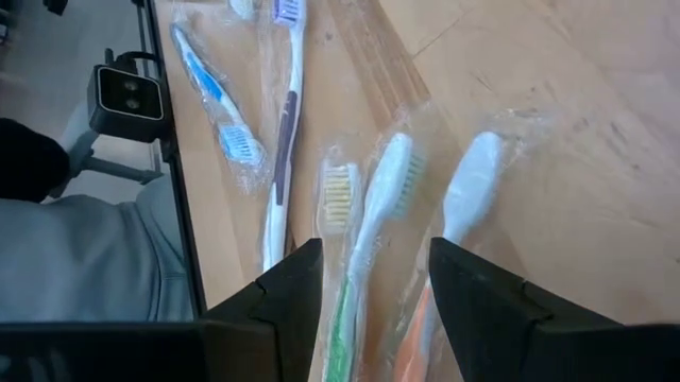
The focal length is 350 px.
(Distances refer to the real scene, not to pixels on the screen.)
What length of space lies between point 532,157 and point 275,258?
0.402 feet

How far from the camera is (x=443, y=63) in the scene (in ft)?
0.449

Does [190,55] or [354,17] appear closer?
[354,17]

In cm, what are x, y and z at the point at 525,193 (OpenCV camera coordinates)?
(6.1, 0.0, 11.4)

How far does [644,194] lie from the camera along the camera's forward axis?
0.312 ft

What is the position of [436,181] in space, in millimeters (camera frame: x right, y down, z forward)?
(37, -4, 134)

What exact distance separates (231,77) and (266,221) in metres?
0.109

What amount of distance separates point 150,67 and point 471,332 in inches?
13.68

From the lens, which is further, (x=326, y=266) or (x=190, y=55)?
(x=190, y=55)

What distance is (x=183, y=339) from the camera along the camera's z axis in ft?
0.113

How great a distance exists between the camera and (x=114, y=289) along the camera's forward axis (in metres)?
0.535

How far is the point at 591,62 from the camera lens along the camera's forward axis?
0.347 ft

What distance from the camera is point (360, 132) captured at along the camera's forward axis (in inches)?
6.27

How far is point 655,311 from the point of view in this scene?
0.300 feet

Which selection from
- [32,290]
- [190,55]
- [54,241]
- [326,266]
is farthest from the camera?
[54,241]

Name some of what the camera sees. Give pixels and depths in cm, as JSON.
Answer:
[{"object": "green-handled toothbrush", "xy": [367, 239], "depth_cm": 12.4}, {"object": "white-headed brush", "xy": [462, 207], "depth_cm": 11.0}]

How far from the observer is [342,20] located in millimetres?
173

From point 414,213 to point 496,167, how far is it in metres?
0.039
